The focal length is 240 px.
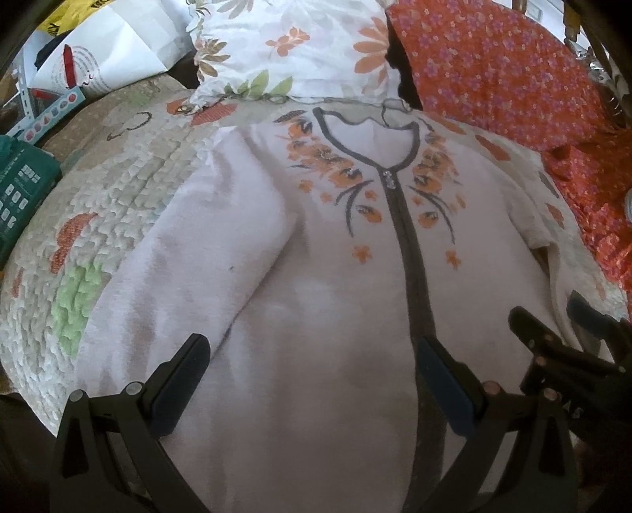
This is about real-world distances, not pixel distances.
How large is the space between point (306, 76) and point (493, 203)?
0.372 m

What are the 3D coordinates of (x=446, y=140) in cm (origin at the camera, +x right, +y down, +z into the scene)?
(22.0, -20.3, 31.7)

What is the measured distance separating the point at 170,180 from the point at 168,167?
0.113ft

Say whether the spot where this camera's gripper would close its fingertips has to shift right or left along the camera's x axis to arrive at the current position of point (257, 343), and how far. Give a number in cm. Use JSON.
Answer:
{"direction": "left", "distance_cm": 3.6}

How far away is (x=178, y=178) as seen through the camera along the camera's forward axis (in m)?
0.253

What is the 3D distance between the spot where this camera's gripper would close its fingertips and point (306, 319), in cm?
3.1

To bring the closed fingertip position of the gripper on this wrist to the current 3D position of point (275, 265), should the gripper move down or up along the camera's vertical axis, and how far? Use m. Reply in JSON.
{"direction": "up", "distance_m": 0.034}

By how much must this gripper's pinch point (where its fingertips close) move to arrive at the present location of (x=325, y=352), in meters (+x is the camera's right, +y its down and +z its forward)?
(0.008, 0.022, 0.017)

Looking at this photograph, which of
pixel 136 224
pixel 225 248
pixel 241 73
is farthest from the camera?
pixel 241 73

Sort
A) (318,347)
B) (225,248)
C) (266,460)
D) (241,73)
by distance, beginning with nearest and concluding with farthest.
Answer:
1. (266,460)
2. (318,347)
3. (225,248)
4. (241,73)

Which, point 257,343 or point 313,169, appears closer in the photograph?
point 257,343

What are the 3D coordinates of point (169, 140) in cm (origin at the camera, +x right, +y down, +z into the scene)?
(-22.7, -19.5, 29.8)

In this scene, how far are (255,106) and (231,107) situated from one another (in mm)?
46

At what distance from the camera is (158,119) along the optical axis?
342 millimetres

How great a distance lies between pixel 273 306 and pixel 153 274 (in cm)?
10.4

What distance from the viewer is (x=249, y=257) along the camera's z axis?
179 millimetres

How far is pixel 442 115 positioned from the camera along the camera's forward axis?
0.454 meters

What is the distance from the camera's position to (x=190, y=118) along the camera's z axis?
0.338m

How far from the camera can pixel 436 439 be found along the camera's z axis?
0.109 meters

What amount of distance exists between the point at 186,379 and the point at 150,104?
0.636m

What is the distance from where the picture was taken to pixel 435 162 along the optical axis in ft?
0.898

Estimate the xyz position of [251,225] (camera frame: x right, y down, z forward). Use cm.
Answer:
(-5.0, -3.1, 19.2)

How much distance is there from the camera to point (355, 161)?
0.267 metres

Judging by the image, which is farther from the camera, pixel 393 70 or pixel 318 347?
pixel 393 70

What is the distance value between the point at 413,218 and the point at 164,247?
0.744 feet

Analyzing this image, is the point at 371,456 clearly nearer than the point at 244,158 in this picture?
Yes

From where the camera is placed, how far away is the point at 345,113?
350 millimetres
